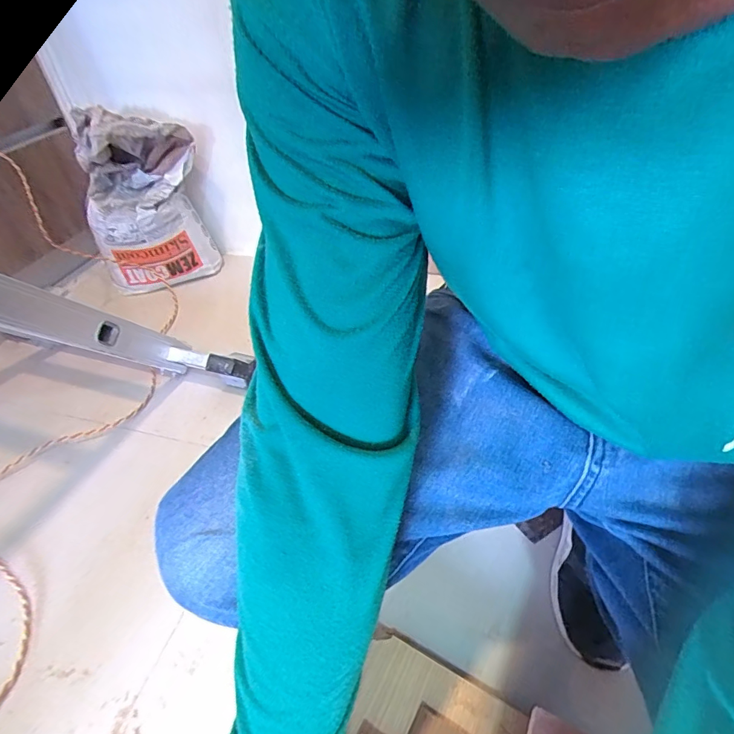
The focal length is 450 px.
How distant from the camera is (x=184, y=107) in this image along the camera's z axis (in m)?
1.03

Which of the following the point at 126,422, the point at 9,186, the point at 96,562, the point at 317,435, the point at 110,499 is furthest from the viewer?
the point at 9,186

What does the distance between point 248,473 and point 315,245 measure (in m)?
0.13

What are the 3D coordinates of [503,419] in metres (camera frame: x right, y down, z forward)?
(0.099, 0.038, 0.321)

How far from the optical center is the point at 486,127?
0.635 ft

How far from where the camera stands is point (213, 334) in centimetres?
107.0

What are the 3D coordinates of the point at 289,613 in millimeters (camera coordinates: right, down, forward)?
(-43, 137, 249)

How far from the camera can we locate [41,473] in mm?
688

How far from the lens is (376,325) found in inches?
9.03

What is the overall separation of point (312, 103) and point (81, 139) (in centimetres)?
90.6

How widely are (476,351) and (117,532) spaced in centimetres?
58.3

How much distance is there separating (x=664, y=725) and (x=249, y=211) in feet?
4.09

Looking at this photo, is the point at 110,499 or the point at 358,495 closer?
the point at 358,495

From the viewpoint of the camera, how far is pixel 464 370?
0.35 m

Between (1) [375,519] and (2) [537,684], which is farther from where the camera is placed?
(2) [537,684]

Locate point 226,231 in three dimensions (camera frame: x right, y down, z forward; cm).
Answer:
(-36.2, -35.0, 115.1)

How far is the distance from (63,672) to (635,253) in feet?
2.23

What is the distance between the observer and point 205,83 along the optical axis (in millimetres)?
1082

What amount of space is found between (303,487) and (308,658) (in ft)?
0.33

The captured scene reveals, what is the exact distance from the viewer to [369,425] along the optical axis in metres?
0.24

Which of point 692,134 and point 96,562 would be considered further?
point 96,562

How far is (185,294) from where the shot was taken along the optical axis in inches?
40.44

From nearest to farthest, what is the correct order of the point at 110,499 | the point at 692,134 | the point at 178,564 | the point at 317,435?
the point at 692,134 → the point at 317,435 → the point at 178,564 → the point at 110,499
